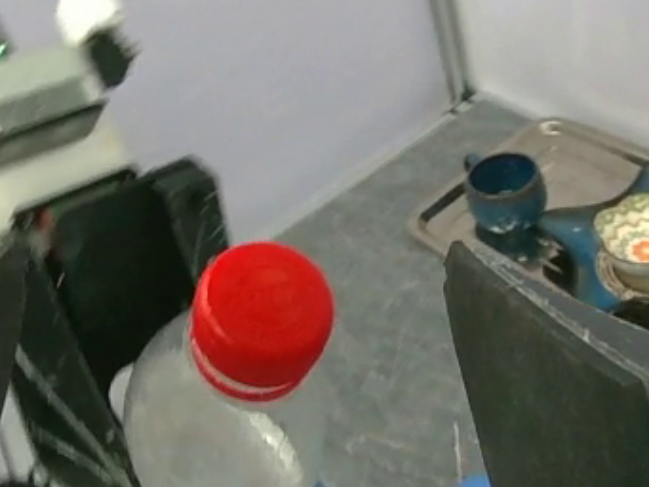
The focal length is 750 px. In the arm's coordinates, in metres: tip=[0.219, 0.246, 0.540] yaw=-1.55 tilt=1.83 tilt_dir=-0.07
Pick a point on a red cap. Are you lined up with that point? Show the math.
Red cap: at (261, 307)
Where the gripper would land if it went straight down: (264, 324)
Error right in the picture ≈ 0.000 m
Error up in the picture ≈ 0.004 m
Picture right, in the arm's axes = (cos(yaw), sin(yaw)) = (cos(-1.55), sin(-1.55)) = (0.021, -1.000)
Picture up, in the arm's axes = (-sin(yaw), cos(yaw)) = (1.000, 0.021)
Move = error right * picture right + error up * picture up = 0.000 * (0.021, -1.000) + 0.004 * (1.000, 0.021) = (0.004, 0.000) m
New position = tip + move = (0.219, 0.246) + (0.004, 0.000) = (0.223, 0.246) m
Length of the move = sqrt(0.004^2 + 0.000^2) = 0.004 m
Lined up (within 0.02 m)? 0.004 < 0.02, so yes
